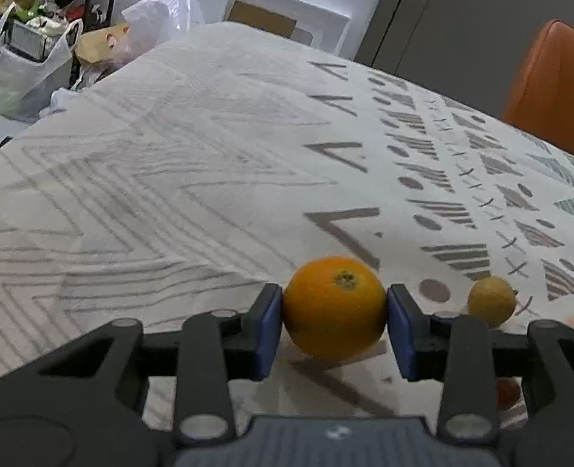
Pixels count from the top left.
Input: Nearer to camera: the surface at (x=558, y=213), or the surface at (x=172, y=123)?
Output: the surface at (x=172, y=123)
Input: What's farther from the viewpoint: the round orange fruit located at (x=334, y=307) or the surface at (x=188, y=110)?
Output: the surface at (x=188, y=110)
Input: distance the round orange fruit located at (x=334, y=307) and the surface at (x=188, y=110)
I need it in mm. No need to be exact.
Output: 199 millimeters
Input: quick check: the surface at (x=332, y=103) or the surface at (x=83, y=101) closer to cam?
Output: the surface at (x=83, y=101)
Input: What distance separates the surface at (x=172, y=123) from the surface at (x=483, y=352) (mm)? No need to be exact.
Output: 230 millimeters
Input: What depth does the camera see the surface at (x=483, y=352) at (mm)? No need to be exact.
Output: 83 millimeters
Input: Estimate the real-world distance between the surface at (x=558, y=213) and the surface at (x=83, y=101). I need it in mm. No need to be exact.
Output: 380 millimeters
